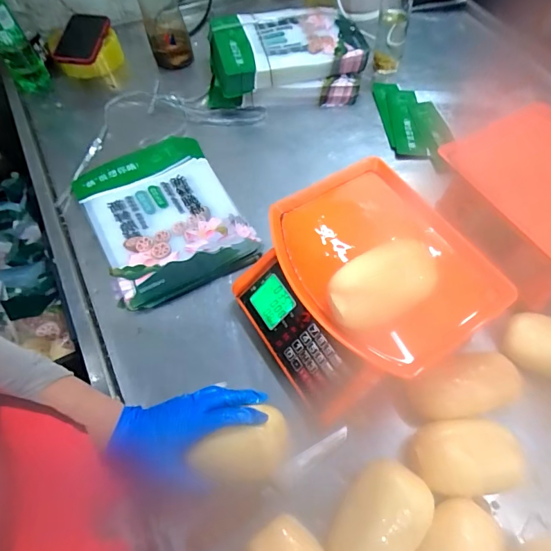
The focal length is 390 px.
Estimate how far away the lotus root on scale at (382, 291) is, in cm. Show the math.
Edge pixels: (332, 311), (434, 258)
Physical size ≈ 12.9 cm
Apparent size = √((434 − 332)² + (311 − 258)²) = 115 px
Depth = focal length × physical size ÷ apparent size = 390 × 12.9 ÷ 115 = 43.7 cm
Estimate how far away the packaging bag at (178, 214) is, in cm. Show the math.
Edge pixels: (120, 302), (260, 240)
Physical size ≈ 25.3 cm
Apparent size = √((260 − 120)² + (302 − 240)²) = 153 px
Depth = focal length × physical size ÷ apparent size = 390 × 25.3 ÷ 153 = 64.5 cm
